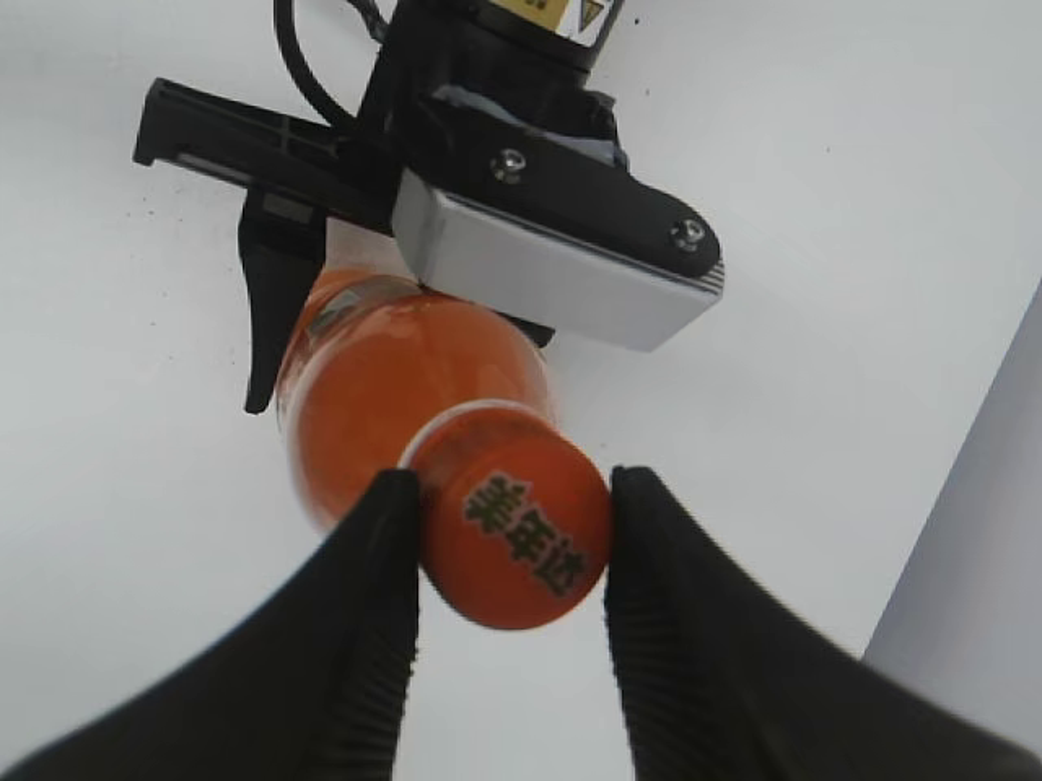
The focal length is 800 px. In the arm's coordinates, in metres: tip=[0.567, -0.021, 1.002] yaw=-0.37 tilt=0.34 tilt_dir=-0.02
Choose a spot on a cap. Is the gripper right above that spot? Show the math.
Cap: at (516, 537)
Where the gripper would land: (517, 529)
Offset right in the picture ≈ -0.004 m
Offset up in the picture ≈ 0.005 m
Picture right, in the arm's axes = (cos(yaw), sin(yaw)) = (cos(-0.37), sin(-0.37)) = (0.932, -0.362)
Picture up, in the arm's axes = (-sin(yaw), cos(yaw)) = (0.362, 0.932)
Move = offset right * picture right + offset up * picture up = -0.004 * (0.932, -0.362) + 0.005 * (0.362, 0.932) = (-0.002, 0.006) m
Target = tip + move = (0.567, -0.021) + (-0.002, 0.006) = (0.565, -0.015) m
Distance to move = sqrt((-0.002)^2 + 0.006^2) = 0.006 m
Lined up (within 0.02 m)? 0.006 < 0.02, so yes
